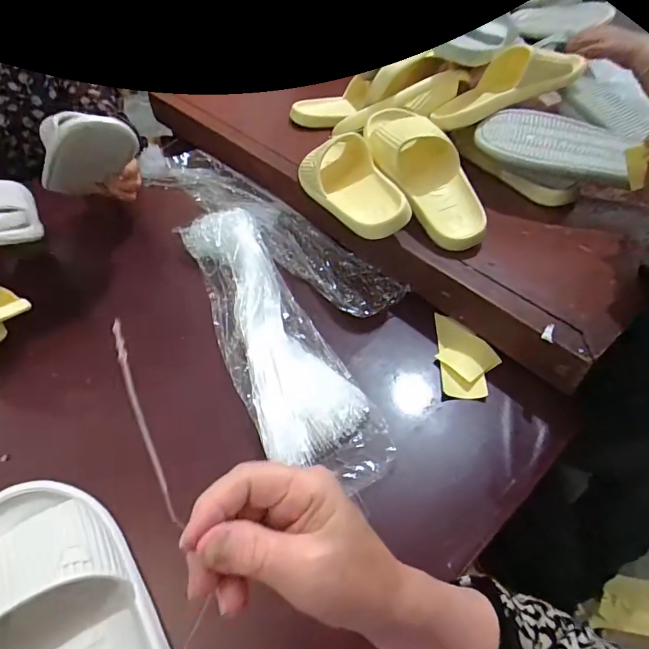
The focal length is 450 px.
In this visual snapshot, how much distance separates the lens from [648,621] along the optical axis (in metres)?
1.08

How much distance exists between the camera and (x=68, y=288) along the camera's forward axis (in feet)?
2.45

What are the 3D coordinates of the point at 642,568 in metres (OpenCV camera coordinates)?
(0.915, 0.703, 1.301)

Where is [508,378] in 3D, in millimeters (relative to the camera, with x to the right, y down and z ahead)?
(234, 69, 575)

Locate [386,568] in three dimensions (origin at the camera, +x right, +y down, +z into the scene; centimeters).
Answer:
(3.3, 13.0, 24.1)

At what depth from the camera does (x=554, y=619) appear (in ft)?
1.05

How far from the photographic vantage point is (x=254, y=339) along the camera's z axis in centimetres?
57.4

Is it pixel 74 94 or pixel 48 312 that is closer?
pixel 48 312

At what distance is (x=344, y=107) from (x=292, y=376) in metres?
0.57

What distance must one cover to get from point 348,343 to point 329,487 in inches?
14.74

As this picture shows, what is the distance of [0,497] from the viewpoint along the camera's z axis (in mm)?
438

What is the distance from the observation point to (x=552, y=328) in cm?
50.5

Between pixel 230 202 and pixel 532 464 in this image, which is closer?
pixel 532 464

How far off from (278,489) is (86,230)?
27.29 inches

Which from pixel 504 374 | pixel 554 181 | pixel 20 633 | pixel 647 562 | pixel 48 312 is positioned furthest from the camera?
pixel 647 562

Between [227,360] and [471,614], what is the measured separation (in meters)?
0.38

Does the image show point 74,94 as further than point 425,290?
Yes

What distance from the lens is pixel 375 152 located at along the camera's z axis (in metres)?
0.64

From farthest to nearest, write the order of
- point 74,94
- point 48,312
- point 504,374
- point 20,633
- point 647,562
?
point 647,562 → point 74,94 → point 48,312 → point 504,374 → point 20,633

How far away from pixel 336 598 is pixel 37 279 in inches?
28.53

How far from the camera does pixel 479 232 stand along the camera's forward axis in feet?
1.93

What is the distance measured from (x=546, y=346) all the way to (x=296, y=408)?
29.2 centimetres

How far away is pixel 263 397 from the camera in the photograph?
510mm
